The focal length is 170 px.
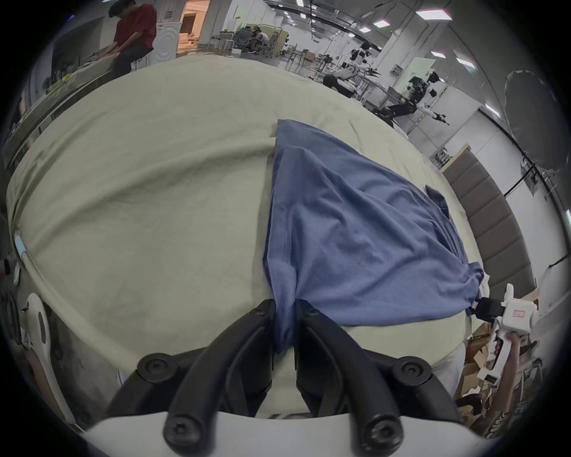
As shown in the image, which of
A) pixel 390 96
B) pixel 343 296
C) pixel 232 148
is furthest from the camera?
pixel 390 96

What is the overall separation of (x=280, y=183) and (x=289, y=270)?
0.080 meters

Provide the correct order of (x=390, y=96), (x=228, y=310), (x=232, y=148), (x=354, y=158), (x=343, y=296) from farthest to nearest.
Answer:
1. (x=390, y=96)
2. (x=354, y=158)
3. (x=232, y=148)
4. (x=343, y=296)
5. (x=228, y=310)

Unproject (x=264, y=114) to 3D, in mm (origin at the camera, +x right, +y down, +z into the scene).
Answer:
(-34, -186, 231)

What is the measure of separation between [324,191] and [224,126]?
0.150 metres

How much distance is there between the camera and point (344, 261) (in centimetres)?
13.6

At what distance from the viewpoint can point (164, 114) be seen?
0.526 ft

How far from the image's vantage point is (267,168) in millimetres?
168

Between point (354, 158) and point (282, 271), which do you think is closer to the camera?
point (282, 271)

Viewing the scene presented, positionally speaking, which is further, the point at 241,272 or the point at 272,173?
the point at 272,173

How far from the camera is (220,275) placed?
10.6cm

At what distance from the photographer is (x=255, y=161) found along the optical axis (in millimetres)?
168

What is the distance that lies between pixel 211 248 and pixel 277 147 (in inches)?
5.18

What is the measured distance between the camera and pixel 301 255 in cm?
12.3

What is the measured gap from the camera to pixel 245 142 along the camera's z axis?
17.4cm

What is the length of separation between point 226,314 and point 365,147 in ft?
1.279

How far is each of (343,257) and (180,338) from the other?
0.137 m

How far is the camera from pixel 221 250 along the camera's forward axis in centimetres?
11.4

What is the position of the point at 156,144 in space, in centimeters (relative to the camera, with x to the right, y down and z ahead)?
(-13.8, -9.2, 13.2)

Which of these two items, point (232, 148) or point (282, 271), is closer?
point (282, 271)

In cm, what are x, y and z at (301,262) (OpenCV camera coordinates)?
(1.2, 2.4, 12.0)

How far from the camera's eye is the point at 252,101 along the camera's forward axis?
25.0 cm

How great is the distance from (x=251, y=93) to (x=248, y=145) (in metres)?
0.216
